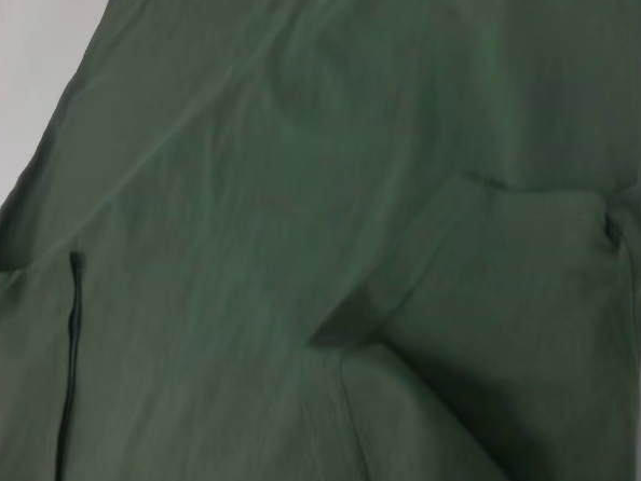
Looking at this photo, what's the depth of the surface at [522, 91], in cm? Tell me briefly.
Along the camera's viewing axis, the surface at [522, 91] is 27.5 cm out.
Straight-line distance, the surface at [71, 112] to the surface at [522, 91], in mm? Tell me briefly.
The real-world distance between the surface at [71, 112] and the surface at [522, 91] is approximately 417 mm.
